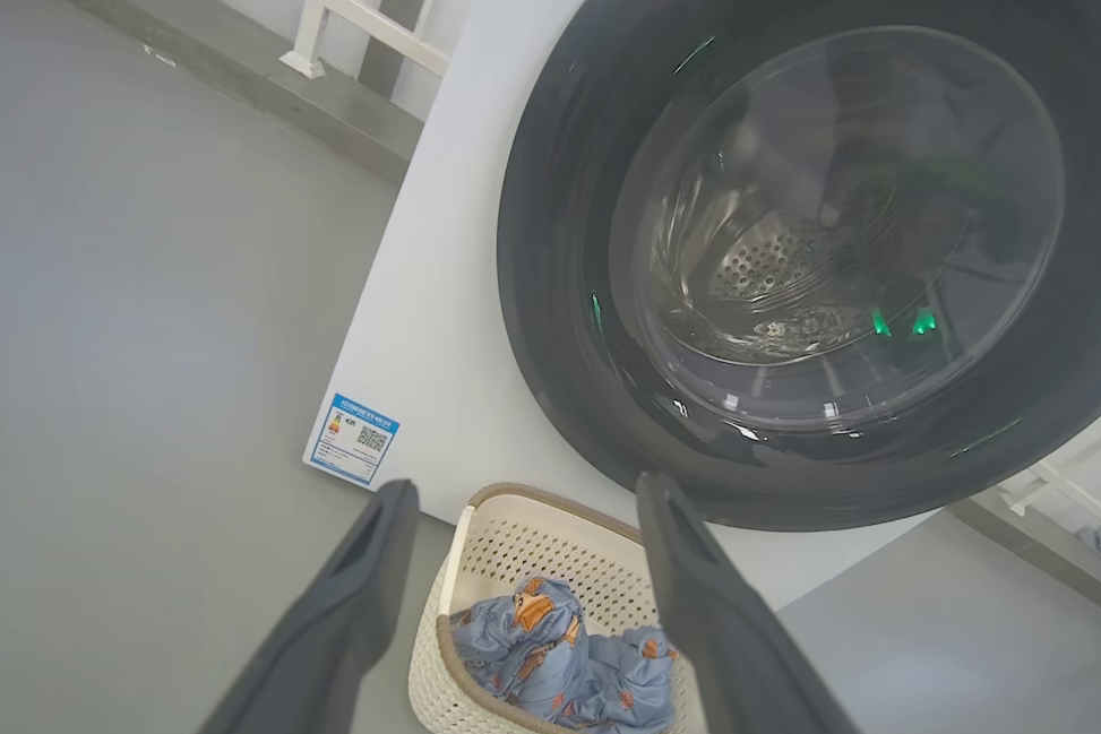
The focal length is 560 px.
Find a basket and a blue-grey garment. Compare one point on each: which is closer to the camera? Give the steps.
Basket: pixel (525, 535), depth ≈ 57.1 cm
Blue-grey garment: pixel (585, 680), depth ≈ 50.3 cm
Comparison: 50.3 < 57.1
Closer: blue-grey garment
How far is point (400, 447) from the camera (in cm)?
53.2
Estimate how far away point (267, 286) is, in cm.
74.8
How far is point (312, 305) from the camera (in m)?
0.756
